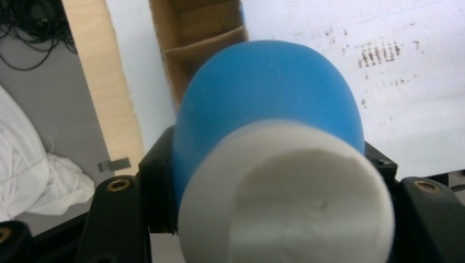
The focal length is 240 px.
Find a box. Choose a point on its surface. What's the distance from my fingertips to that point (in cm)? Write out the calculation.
Where the fingertips would meet: at (253, 147), depth ≈ 11.4 cm
Box: at (199, 24), depth ≈ 41.8 cm
Ahead = object depth − fingertip depth = 41.8 − 11.4 = 30.4 cm
Right of the fingertips ≈ -6.9 cm
Down from the fingertips ≈ -19.6 cm
Distance = √(ahead² + right² + down²) = √(30.4² + (-6.9)² + (-19.6)²) = 36.8 cm
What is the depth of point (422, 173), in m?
0.440
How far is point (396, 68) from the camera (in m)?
0.415
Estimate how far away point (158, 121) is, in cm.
45.4
